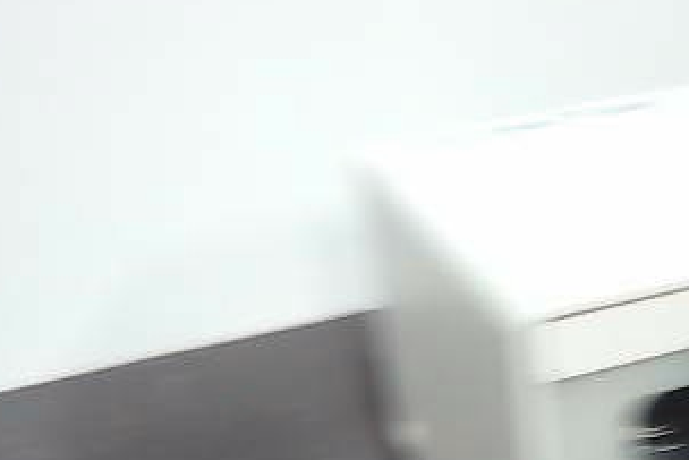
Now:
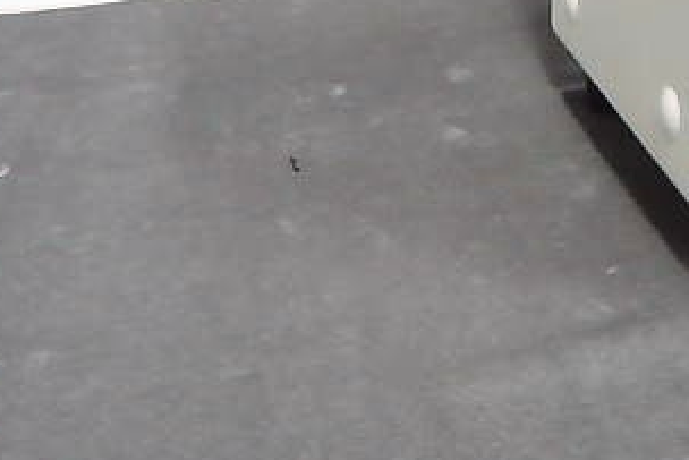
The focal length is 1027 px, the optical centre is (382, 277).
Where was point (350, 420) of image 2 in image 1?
out of view
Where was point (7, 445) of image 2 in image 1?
out of view
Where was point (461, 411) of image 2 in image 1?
out of view
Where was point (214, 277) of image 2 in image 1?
out of view
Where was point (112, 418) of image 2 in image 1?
out of view
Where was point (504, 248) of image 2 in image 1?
out of view
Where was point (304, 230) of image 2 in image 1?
out of view
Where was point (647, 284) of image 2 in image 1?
out of view
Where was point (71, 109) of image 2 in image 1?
out of view
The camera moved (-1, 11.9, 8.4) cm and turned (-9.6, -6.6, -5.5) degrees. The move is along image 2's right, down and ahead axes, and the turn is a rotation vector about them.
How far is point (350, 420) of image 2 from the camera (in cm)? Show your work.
Same point in image 1: out of view, so can't triangulate
Estimated depth ≈ 32.0 cm
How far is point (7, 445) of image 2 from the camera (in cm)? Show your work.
Same point in image 1: out of view, so can't triangulate
Estimated depth ≈ 32.4 cm
